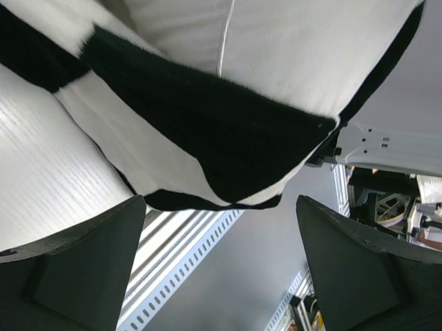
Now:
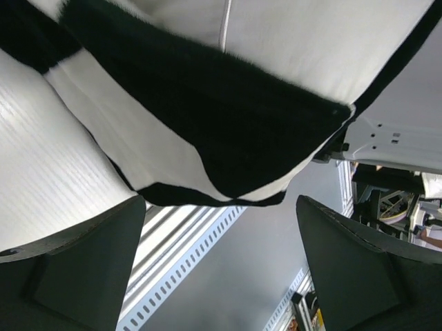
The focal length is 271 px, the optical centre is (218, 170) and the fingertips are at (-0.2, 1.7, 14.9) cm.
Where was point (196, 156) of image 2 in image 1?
[197, 166]
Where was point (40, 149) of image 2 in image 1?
[42, 157]
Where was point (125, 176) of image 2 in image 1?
[130, 184]
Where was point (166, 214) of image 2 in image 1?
[166, 218]
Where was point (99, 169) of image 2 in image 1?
[100, 177]
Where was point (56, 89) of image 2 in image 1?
[64, 105]
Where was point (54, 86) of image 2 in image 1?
[62, 103]
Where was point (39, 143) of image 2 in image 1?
[42, 152]
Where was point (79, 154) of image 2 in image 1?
[79, 161]
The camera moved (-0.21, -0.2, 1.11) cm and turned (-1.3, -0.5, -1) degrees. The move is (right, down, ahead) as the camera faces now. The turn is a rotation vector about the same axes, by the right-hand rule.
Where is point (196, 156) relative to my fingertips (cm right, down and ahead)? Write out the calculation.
Same point in image 1: (197, 166)
Lens distortion: small
Corrected for the turn = (197, 166) rotated by (1.3, 0.5, 1) degrees = (199, 160)
Disparity in y = 160 - 156 = 4 px, too small to triangulate
Depth by eye ≈ 17.8 cm
Right of the camera = (x - centre x) * depth / focal length = (196 - 218) * 17.8 / 271 = -1.4 cm
Down from the camera = (y - centre y) * depth / focal length = (156 - 170) * 17.8 / 271 = -0.9 cm
From the fingertips = (right, down, depth) - fingertips = (-1.4, -0.9, 17.8) - (-0.2, 1.7, 14.9) = (-1.2, -2.6, 2.9) cm
Between the fingers? no
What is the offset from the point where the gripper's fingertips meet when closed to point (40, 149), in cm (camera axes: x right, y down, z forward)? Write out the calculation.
Same point in image 1: (42, 157)
Lens distortion: small
Corrected for the turn = (42, 157) rotated by (1.3, 0.5, 1) degrees = (45, 148)
Disparity in x = 45 - 40 = 5 px, too small to triangulate
Depth by eye ≈ 26.4 cm
Right of the camera = (x - centre x) * depth / focal length = (40 - 218) * 26.4 / 271 = -17.3 cm
Down from the camera = (y - centre y) * depth / focal length = (149 - 170) * 26.4 / 271 = -2.0 cm
From the fingertips = (right, down, depth) - fingertips = (-17.3, -2.0, 26.4) - (-0.2, 1.7, 14.9) = (-17.1, -3.7, 11.5) cm
Between the fingers? no
